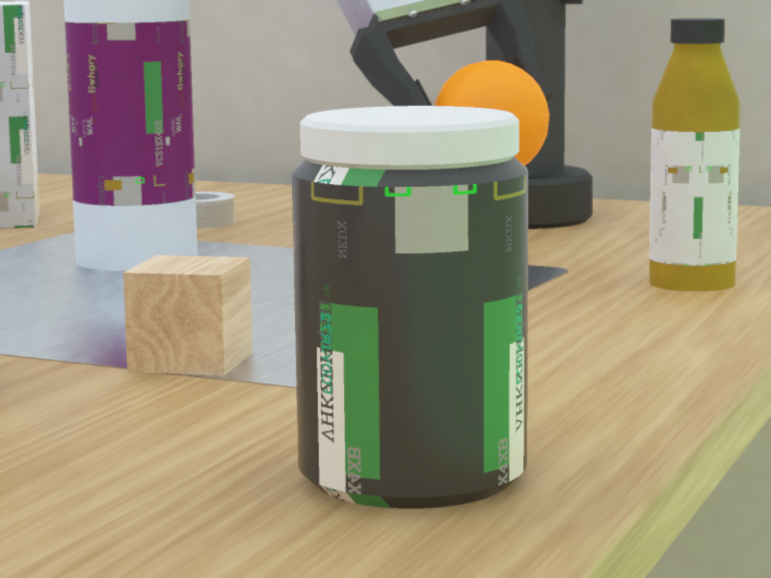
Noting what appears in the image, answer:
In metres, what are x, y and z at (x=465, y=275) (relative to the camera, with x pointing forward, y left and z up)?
(0.603, -0.027, 0.005)

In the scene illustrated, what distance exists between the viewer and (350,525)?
0.60 metres

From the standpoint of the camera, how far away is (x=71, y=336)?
2.950 feet

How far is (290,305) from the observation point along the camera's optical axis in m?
0.97

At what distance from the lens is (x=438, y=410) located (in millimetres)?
609

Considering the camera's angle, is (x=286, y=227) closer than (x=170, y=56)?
No

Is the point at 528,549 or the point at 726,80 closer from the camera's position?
the point at 528,549

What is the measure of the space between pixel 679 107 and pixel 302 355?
42.1 cm

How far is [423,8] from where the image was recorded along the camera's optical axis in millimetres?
986

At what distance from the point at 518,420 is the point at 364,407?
0.195ft

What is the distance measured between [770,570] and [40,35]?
77.8 cm

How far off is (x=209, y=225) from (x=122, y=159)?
0.18m

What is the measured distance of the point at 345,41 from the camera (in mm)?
1462

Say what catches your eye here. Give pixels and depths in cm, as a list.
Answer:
- bottle (694, 164): 98.6 cm

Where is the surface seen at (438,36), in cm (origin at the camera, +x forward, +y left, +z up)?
(100.8, -3.0, 14.4)

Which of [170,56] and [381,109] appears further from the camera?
[170,56]

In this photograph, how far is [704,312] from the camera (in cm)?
94.3

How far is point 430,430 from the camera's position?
2.000 ft
